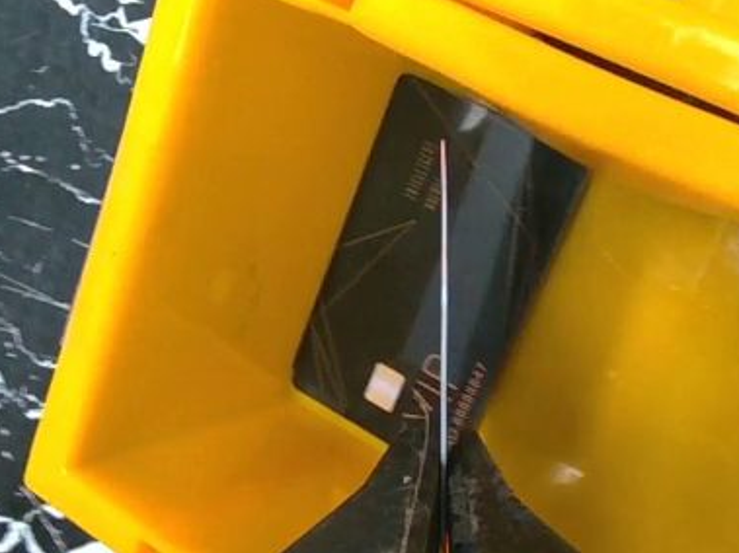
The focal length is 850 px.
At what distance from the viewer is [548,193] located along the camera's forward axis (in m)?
0.199

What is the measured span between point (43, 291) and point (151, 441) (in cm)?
10.9

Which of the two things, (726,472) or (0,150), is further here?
(0,150)

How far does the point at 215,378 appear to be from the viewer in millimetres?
210

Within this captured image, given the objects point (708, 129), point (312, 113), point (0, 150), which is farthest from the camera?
point (0, 150)

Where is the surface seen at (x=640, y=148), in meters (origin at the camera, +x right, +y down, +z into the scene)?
(0.038, -0.018, 0.117)

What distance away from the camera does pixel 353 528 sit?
9.5 centimetres

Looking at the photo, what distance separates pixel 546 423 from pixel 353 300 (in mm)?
62

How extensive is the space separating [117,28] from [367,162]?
94 mm

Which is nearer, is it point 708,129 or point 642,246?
point 708,129

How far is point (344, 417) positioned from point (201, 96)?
10.3 centimetres

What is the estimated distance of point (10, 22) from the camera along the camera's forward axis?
284 mm

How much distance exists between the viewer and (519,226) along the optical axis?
204mm

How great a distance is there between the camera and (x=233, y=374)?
0.215m

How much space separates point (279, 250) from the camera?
8.23 inches

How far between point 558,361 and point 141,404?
97mm

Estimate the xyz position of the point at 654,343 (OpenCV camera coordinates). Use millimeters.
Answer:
(66, 16, 190)

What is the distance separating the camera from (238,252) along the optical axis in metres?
0.197

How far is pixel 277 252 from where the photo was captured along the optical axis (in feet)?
0.688

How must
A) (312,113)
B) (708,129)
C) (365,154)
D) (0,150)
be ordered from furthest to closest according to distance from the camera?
(0,150)
(365,154)
(312,113)
(708,129)

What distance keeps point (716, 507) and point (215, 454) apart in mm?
119

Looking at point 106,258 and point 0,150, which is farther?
point 0,150

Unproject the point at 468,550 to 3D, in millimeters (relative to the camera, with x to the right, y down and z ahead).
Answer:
(11, 29, 88)
